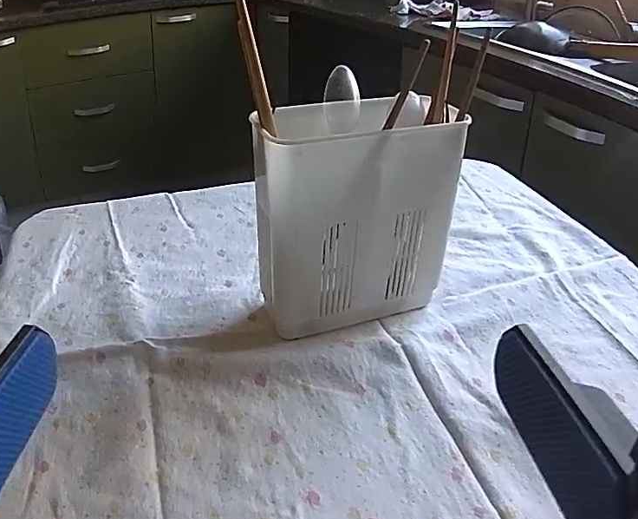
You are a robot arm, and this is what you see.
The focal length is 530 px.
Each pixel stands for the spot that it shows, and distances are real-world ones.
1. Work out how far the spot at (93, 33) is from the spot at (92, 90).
21.0 cm
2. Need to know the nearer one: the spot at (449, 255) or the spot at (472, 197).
the spot at (449, 255)
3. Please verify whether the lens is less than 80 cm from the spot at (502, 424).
yes
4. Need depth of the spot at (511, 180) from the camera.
64.5 cm
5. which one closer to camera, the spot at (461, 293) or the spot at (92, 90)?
the spot at (461, 293)
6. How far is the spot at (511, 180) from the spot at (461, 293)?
26.2 cm
